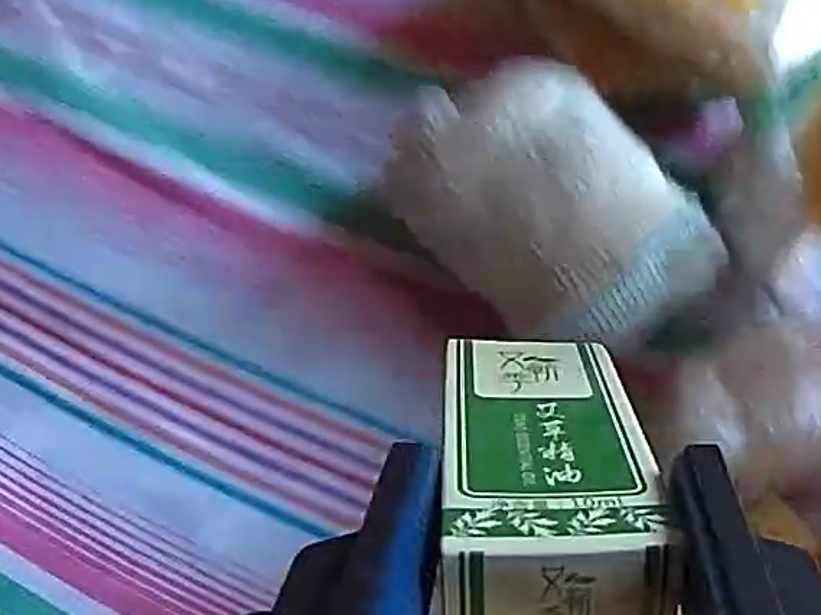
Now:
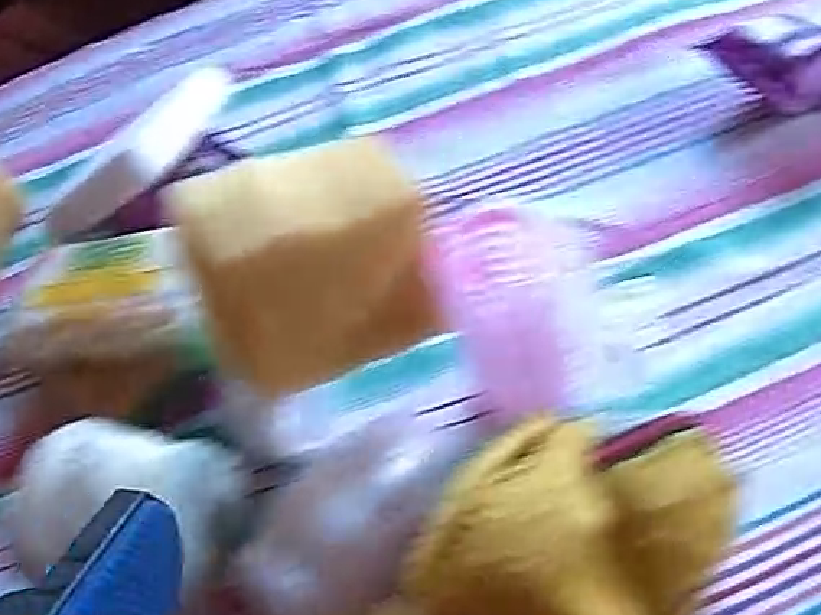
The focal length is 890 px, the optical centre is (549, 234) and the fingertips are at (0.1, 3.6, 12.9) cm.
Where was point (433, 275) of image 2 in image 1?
out of view
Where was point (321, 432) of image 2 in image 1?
[808, 278]
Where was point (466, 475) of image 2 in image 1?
out of view
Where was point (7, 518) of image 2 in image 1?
[424, 125]
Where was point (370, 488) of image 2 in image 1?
out of view
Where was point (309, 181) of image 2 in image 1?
out of view
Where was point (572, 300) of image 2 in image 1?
out of view
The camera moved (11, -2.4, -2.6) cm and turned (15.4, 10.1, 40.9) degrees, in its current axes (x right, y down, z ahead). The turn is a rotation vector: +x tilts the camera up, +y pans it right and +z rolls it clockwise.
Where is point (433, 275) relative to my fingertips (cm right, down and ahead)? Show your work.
Match in image 1: out of view, so can't triangulate
Estimated depth ≈ 24.4 cm
Right of the camera = (x - centre x) × depth / focal length = (433 - 549) × 24.4 / 890 = -3.2 cm
Down from the camera = (y - centre y) × depth / focal length = (275 - 234) × 24.4 / 890 = 1.1 cm
From the fingertips = (right, down, depth) - fingertips = (-3.2, 1.1, 24.4) - (0.1, 3.6, 12.9) = (-3.3, -2.5, 11.5) cm
If I closed now, would that point be between the fingertips? no
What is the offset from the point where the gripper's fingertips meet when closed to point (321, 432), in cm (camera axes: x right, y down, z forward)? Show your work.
Match in image 1: (808, 278)
Lens distortion: small
Without the rotation = (808, 278) rotated by (-15.4, -10.1, -40.9) degrees = (708, 372)
Disparity in x = 708 - 321 = 387 px
Pixels from centre = 708 - 549 = 159 px
Depth = (focal length × move right - pixels from centre × move ahead) / disparity = (890 × 11 - 159 × (-2.6)) / 387 = (9790 - (-413.4)) / 387 = 10203.4 / 387 = 26.4 cm
Right of the camera ≈ -7.1 cm
Down from the camera ≈ 6.1 cm
From the fingertips = (right, down, depth) - fingertips = (-7.1, 6.1, 26.4) - (0.1, 3.6, 12.9) = (-7.2, 2.5, 13.5) cm
If I closed now, would that point be between the fingertips? no
